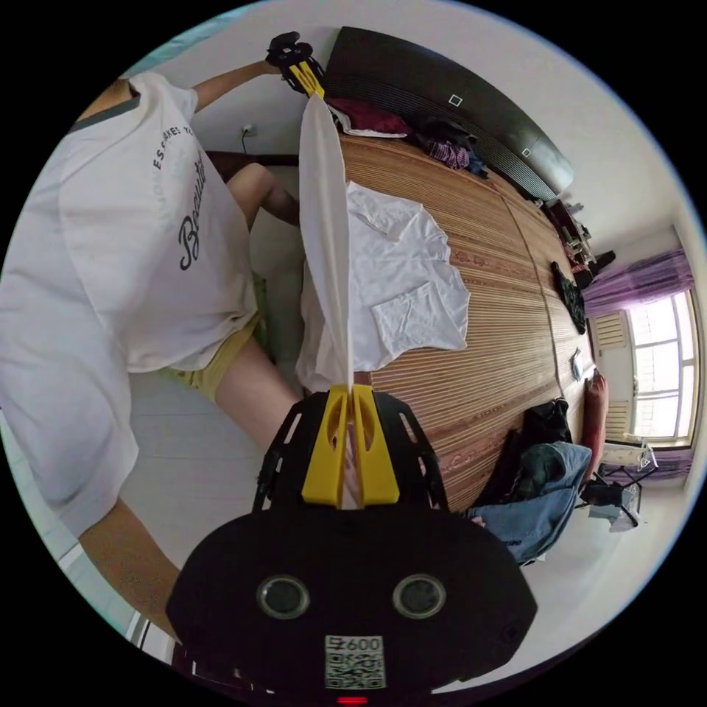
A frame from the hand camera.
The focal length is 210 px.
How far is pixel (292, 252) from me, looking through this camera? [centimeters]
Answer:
152.3
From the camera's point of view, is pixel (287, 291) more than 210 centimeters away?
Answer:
no
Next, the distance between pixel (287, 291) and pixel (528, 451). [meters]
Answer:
1.797
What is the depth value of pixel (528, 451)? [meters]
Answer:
0.686
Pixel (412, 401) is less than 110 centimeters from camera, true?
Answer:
yes
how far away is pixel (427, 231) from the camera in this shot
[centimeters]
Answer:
81.0
